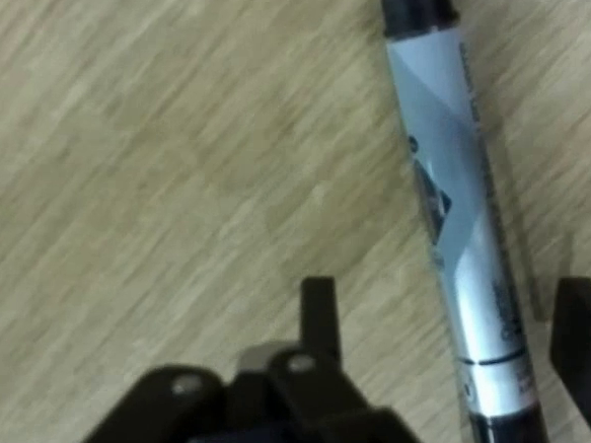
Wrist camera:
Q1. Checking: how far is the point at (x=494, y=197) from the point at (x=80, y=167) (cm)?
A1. 9

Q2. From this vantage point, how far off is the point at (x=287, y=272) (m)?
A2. 0.18

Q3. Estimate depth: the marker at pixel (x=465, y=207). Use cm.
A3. 16

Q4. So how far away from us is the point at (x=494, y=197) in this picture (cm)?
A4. 16

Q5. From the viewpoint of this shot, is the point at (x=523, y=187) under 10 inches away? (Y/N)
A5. Y

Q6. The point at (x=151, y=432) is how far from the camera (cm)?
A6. 10

